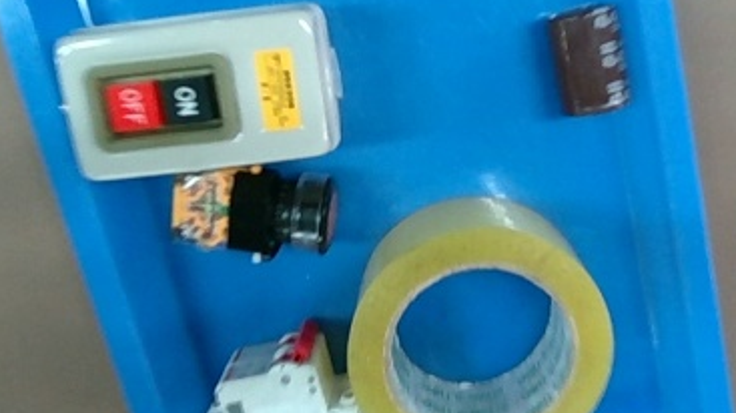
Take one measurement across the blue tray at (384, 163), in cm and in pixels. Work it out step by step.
Actual size ~ 26.2 cm
Edge pixels: (65, 215), (686, 114)
Apparent size = sqrt((686 - 65)**2 + (215 - 114)**2) = 629 px
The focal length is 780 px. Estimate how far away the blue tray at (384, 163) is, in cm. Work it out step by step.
Distance from the camera = focal length * actual size / apparent size = 780 * 26.2 / 629 = 32.5 cm
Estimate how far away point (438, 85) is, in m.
0.343
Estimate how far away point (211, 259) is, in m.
0.360
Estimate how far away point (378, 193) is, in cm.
35.5
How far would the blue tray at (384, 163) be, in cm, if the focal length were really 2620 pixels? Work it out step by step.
Distance from the camera = focal length * actual size / apparent size = 2620 * 26.2 / 629 = 109.1 cm
